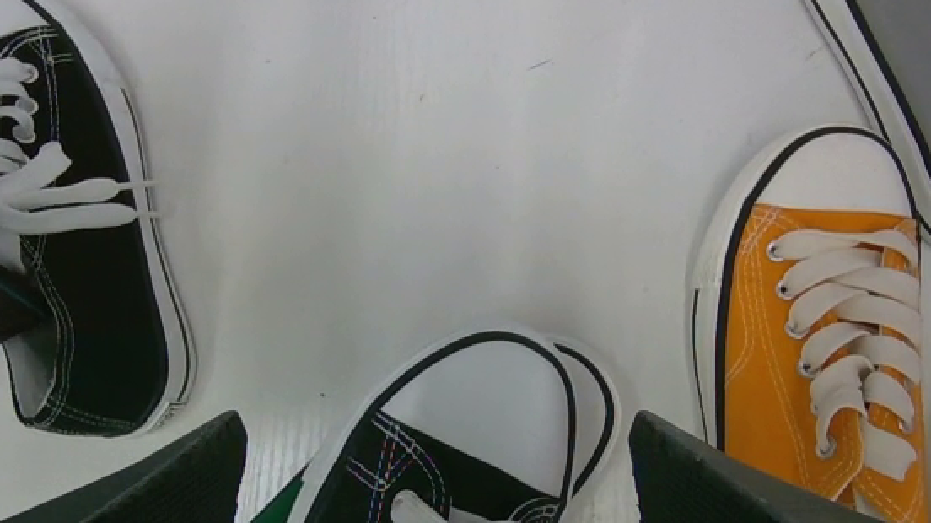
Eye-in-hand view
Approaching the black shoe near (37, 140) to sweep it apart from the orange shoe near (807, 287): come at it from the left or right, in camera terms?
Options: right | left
right
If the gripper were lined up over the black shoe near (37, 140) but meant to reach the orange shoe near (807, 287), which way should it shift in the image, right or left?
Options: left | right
right
